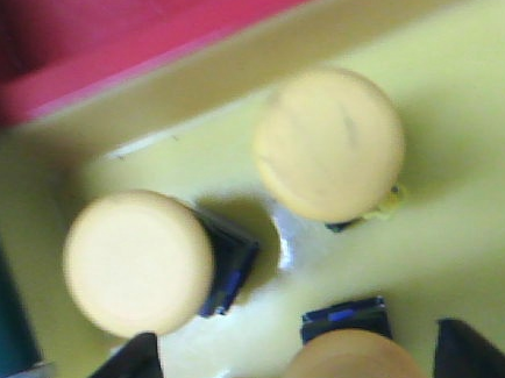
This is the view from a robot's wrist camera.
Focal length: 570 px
- is the gripper right of the yellow button near [137, 250]
- yes
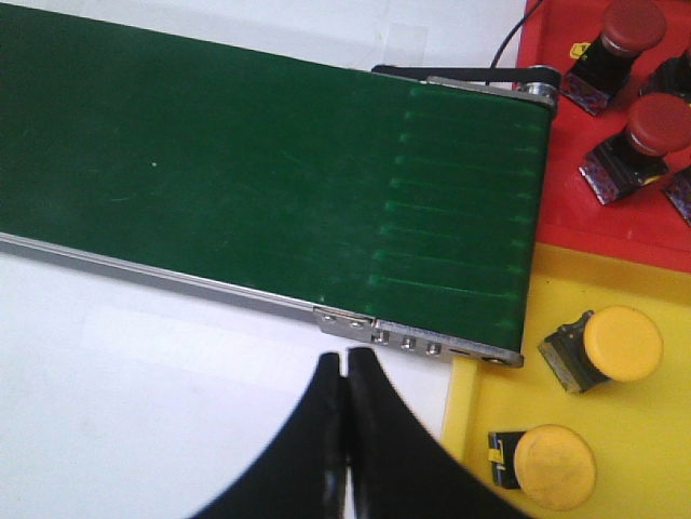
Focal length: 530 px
- is the gripper right of the yellow button near [622, 341]
- no
